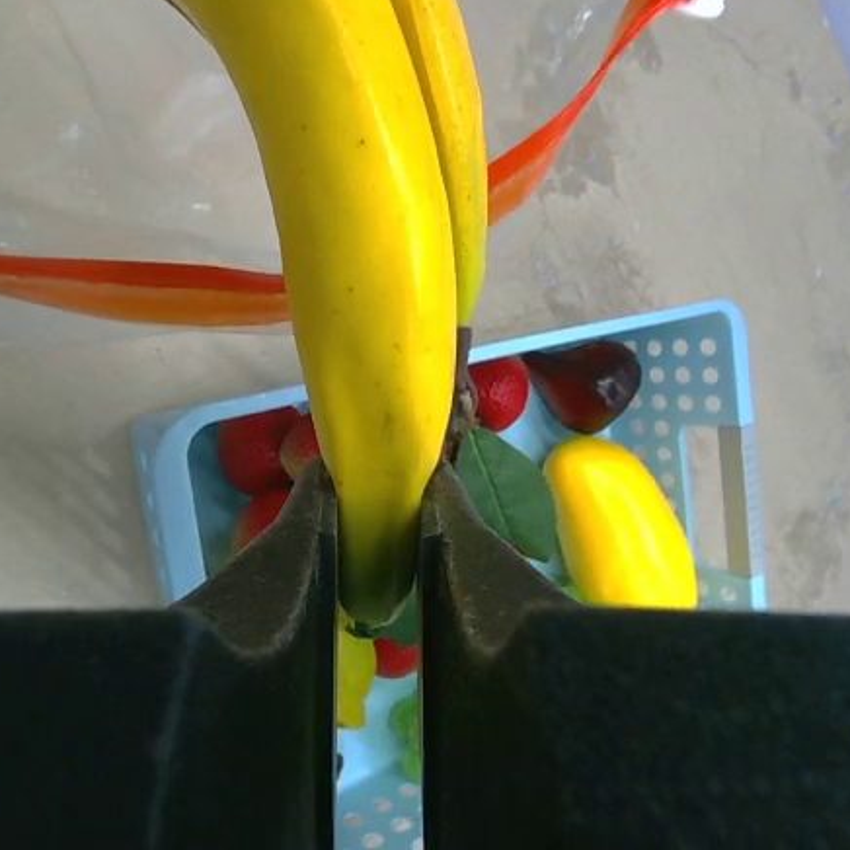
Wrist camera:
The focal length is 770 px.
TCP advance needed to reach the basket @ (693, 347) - 0.18 m
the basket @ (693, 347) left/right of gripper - Right
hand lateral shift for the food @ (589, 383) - Right by 0.10 m
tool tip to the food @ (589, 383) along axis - 0.16 m
